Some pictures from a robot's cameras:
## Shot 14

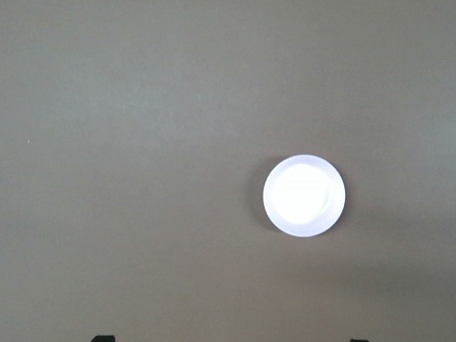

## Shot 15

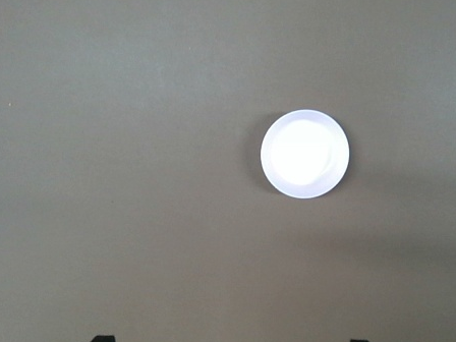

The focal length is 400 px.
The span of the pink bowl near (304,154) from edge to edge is 4.9 inches.
